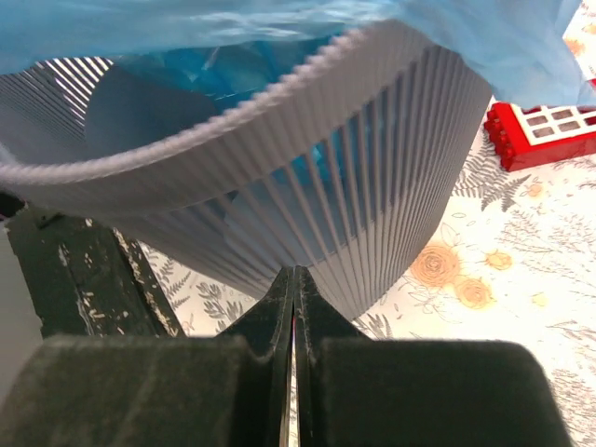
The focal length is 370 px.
The camera depth at point (535, 159) is 346 mm.
From the viewpoint, point (154, 310) is farther than point (512, 241) by approximately 75 mm.
Point (168, 283) appears at a camera distance of 403 mm.
Along the camera's viewing axis, point (20, 237) is 491 mm out.
Point (257, 335) has a depth from the camera of 80 mm.
The camera is separated from point (82, 249) by 459 mm.
